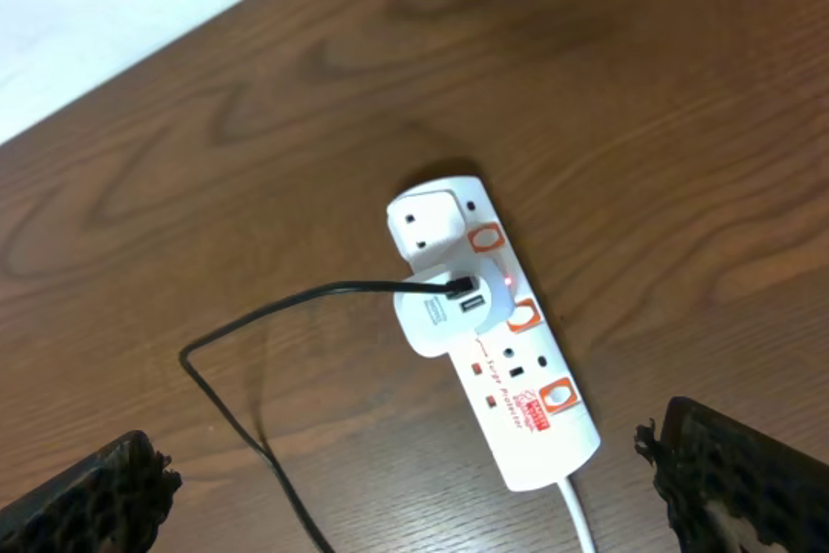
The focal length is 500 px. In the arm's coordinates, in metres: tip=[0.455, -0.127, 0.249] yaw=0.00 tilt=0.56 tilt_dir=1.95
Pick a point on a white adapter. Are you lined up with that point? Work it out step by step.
White adapter: pixel (495, 337)
Where the gripper would land: (473, 359)
Gap right in the image ~ 0.014 m
Gap up in the image ~ 0.015 m
Image right, in the arm's axes = (cos(yaw), sin(yaw)) = (cos(0.00), sin(0.00)) = (1.000, 0.000)
Image up, in the arm's axes = (-sin(yaw), cos(yaw)) = (0.000, 1.000)
Move = gap right * image right + gap up * image up = 0.014 * (1.000, 0.000) + 0.015 * (0.000, 1.000) = (0.014, 0.015) m
Goal = tip + move = (0.455, -0.127) + (0.014, 0.015) = (0.469, -0.112) m
Length of the move = sqrt(0.014**2 + 0.015**2) = 0.021 m
Lined up (within 0.02 m)? 0.021 >= 0.02, so no
